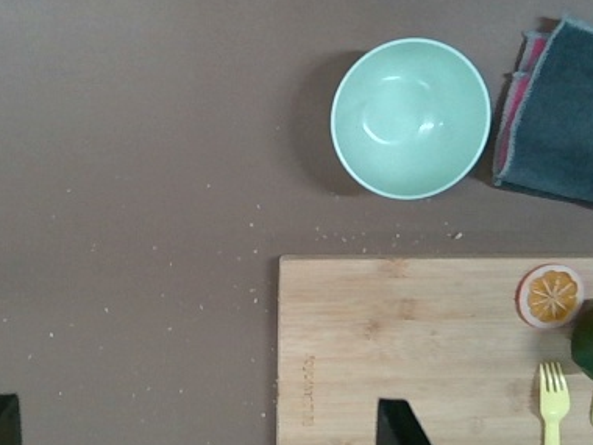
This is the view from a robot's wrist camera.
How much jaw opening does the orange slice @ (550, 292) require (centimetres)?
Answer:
5.8
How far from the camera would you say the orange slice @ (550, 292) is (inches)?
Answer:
20.2
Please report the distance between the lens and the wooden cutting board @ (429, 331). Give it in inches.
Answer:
20.5
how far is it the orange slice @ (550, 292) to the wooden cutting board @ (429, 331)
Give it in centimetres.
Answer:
10.7
